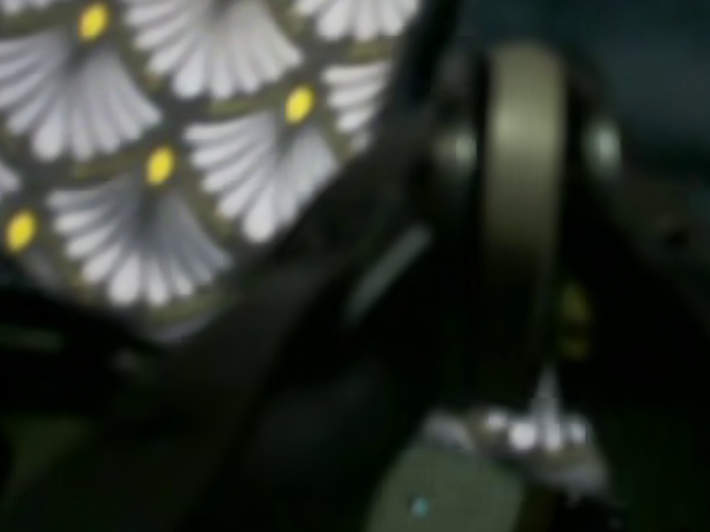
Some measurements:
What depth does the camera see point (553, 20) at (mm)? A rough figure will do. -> 158
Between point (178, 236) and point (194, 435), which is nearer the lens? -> point (194, 435)
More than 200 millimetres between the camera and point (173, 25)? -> no
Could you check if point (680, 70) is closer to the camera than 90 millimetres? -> no
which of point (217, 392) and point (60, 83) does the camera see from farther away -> point (60, 83)
